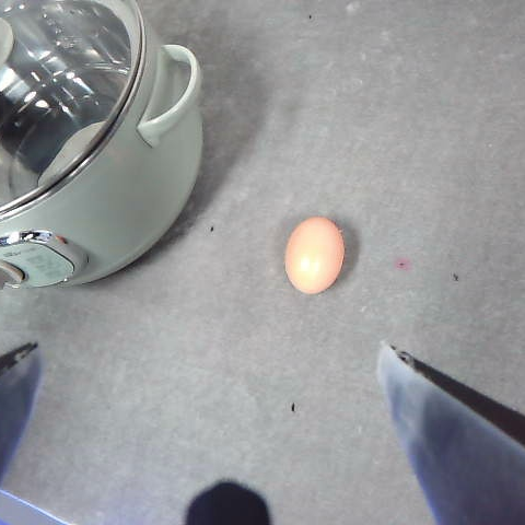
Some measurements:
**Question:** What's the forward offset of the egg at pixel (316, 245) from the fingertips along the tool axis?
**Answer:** roughly 0.220 m

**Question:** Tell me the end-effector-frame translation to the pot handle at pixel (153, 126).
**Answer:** 0.046 m left; 0.036 m up; 0.231 m forward

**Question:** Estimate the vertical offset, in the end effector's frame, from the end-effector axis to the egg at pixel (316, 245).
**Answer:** 0.046 m down

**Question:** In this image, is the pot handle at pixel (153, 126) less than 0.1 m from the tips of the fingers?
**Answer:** nope

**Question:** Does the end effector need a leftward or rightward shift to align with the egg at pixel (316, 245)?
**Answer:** right

